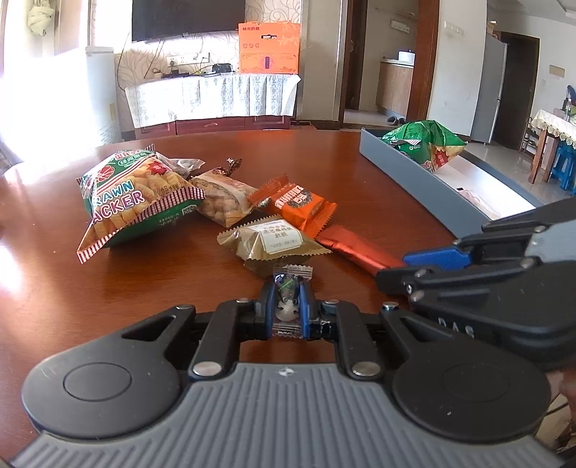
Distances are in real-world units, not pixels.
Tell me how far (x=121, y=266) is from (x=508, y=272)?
0.265 meters

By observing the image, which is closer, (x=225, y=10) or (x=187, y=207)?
(x=187, y=207)

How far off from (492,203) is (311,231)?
11.68 inches

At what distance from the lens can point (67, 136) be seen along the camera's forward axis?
1.403 meters

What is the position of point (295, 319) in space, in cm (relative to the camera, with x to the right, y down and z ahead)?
(0.4, 4.7, 13.2)

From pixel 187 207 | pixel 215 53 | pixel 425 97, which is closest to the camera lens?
pixel 187 207

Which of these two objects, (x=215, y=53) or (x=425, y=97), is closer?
(x=215, y=53)

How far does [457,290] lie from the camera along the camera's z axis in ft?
0.344

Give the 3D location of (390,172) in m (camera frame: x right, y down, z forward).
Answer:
(0.145, -0.075, 0.355)

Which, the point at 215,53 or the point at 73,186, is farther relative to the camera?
the point at 215,53

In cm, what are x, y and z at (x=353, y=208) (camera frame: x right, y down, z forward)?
(7.2, -1.9, 28.5)

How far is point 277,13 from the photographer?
175.5 centimetres

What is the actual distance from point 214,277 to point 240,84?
1825 millimetres

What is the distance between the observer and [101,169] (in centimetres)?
20.4

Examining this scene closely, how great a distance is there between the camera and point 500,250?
0.441ft

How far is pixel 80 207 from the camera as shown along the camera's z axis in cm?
27.0

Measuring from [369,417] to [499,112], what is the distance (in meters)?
5.214

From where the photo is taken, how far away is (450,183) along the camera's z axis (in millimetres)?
358

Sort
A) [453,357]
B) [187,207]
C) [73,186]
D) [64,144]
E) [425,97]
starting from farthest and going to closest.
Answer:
[425,97], [64,144], [73,186], [187,207], [453,357]

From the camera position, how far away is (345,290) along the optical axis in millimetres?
190

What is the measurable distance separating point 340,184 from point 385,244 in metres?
0.123

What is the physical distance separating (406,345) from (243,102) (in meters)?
1.962

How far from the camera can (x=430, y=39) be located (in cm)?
201.9
